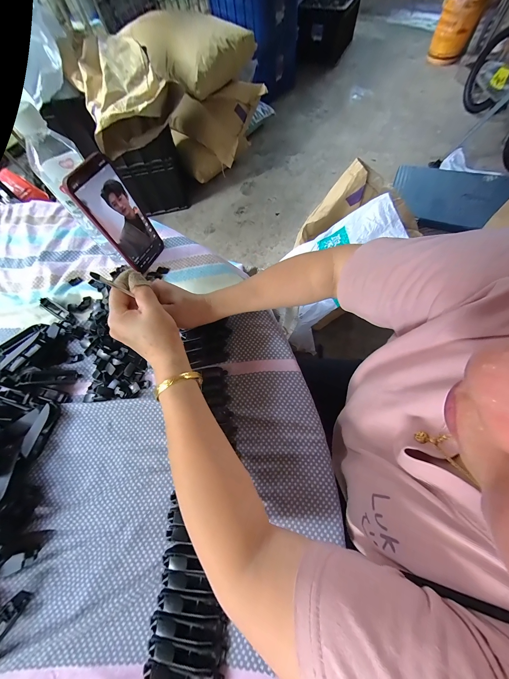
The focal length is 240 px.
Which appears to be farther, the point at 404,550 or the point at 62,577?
the point at 62,577

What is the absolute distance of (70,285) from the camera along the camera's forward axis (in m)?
0.424

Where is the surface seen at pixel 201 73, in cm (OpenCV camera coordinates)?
(-29.3, -147.4, 132.5)

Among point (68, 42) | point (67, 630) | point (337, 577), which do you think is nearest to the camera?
point (337, 577)

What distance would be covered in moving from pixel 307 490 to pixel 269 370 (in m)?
0.154

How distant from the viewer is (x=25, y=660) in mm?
243

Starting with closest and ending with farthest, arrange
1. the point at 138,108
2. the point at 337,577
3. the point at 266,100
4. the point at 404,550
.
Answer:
1. the point at 337,577
2. the point at 404,550
3. the point at 138,108
4. the point at 266,100

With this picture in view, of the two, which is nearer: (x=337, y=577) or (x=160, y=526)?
(x=337, y=577)

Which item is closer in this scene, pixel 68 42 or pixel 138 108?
pixel 138 108

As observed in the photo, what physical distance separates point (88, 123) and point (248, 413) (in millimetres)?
1631

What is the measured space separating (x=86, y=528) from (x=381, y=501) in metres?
0.336

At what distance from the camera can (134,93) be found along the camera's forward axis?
96.2cm

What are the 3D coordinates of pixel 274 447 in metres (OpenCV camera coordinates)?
(0.026, 0.139, 0.310)

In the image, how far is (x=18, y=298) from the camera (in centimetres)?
42.8

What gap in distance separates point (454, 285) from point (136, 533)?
1.374 ft

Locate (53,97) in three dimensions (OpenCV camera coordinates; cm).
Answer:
(-90.6, -108.8, 107.5)

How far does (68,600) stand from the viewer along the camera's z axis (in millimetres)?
261

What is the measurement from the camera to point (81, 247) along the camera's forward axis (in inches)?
18.31

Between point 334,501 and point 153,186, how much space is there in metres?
1.846

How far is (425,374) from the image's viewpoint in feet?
0.711

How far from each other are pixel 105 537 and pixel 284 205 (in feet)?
5.871

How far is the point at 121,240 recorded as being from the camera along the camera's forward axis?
381 millimetres

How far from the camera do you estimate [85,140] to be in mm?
1227
